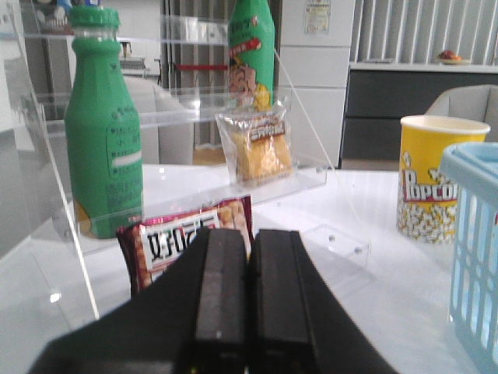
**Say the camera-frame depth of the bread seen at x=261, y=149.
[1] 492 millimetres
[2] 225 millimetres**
[1]

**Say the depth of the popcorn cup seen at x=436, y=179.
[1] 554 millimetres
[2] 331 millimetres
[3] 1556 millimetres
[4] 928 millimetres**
[1]

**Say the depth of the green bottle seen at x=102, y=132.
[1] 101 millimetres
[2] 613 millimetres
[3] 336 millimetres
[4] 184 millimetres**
[3]

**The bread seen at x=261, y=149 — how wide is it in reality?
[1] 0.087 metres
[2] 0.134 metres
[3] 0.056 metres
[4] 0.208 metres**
[1]

